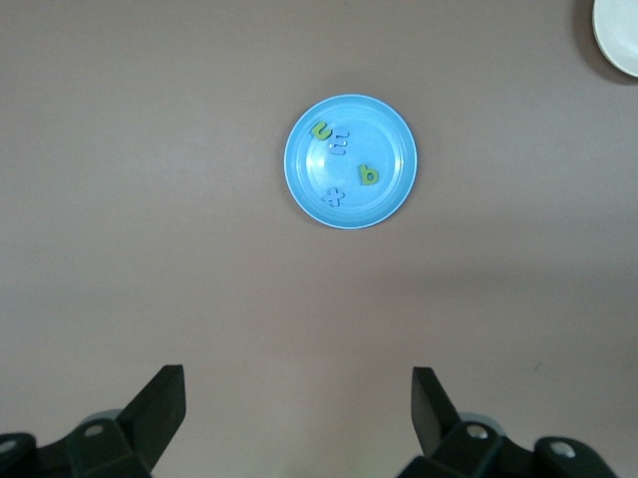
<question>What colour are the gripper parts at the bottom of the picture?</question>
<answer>Black</answer>
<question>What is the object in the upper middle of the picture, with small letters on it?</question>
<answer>Plate</answer>
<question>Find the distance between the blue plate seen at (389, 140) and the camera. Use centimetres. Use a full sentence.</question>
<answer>The camera sees the blue plate seen at (389, 140) at a depth of 59.0 cm.</answer>
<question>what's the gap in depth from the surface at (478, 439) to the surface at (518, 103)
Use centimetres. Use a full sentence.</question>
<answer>The surface at (518, 103) is more remote from the camera than the surface at (478, 439) by 48.1 cm.</answer>
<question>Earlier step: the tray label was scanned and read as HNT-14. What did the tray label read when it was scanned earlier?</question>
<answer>The tray label read HNT-14.</answer>
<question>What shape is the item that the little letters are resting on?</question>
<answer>Round</answer>
